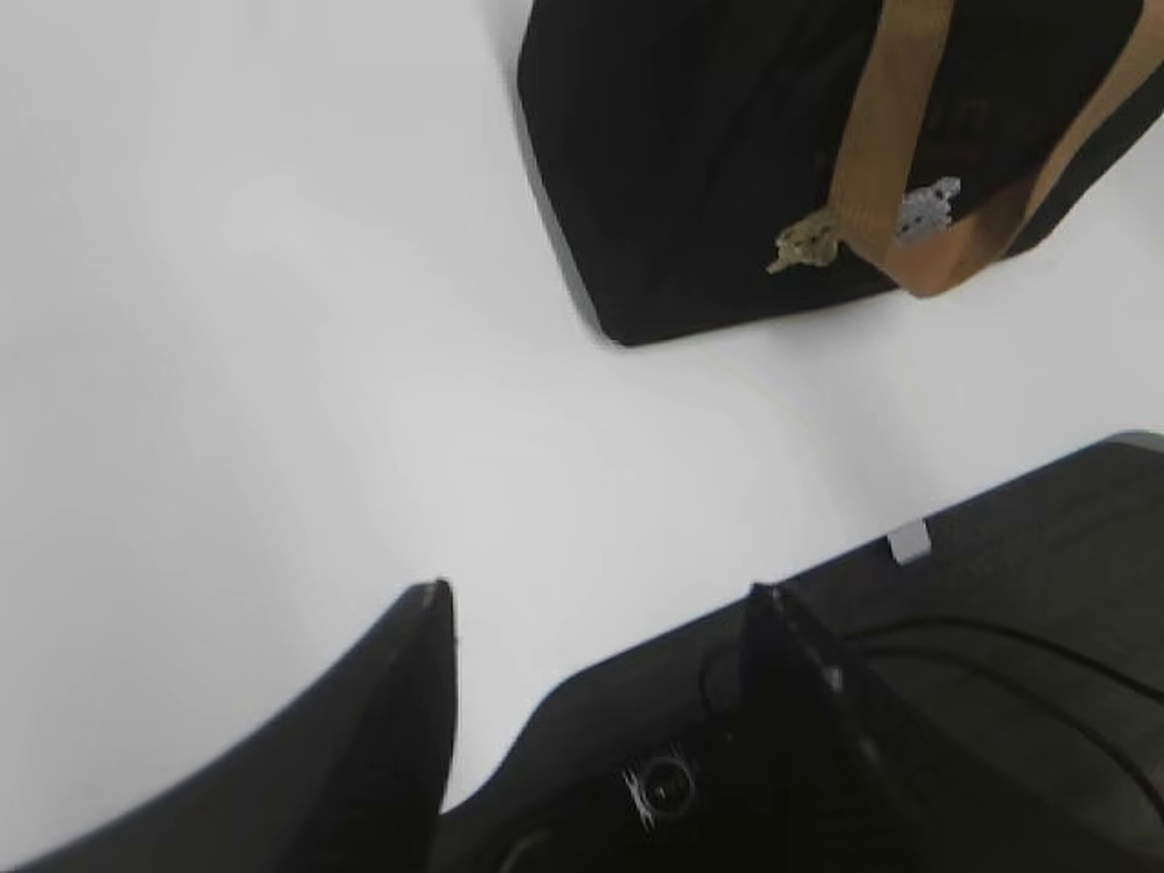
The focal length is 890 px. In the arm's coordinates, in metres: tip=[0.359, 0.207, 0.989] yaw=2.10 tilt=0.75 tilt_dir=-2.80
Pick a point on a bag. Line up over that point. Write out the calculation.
Bag: at (753, 159)
Going straight down, the gripper lands at: (484, 724)
Gap right in the image ≈ 0.070 m
Gap up in the image ≈ 0.171 m
Image right, in the arm's axes = (cos(yaw), sin(yaw)) = (cos(2.10), sin(2.10)) = (-0.505, 0.863)
Image up, in the arm's axes = (-sin(yaw), cos(yaw)) = (-0.863, -0.505)
Move = gap right × image right + gap up × image up = 0.070 × (-0.505, 0.863) + 0.171 × (-0.863, -0.505) = (-0.183, -0.026) m
Target = tip + move = (0.359, 0.207) + (-0.183, -0.026) = (0.176, 0.181) m
Distance to move = √((-0.183)² + (-0.026)²) = 0.185 m
Lined up before moving (within 0.02 m)? 0.185 ≥ 0.02, so no
